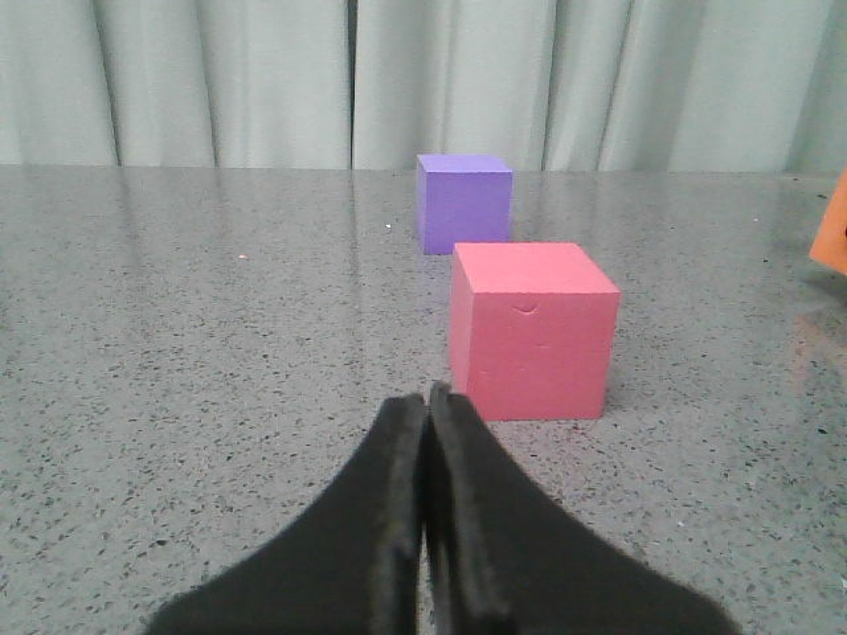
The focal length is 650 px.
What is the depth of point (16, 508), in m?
0.221
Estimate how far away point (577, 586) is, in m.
0.063
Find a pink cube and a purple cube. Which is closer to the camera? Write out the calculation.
Pink cube: at (534, 304), depth ≈ 25.4 cm
Purple cube: at (463, 188), depth ≈ 44.5 cm
Comparison: 25.4 < 44.5
Answer: pink cube
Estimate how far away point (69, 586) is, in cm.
19.3
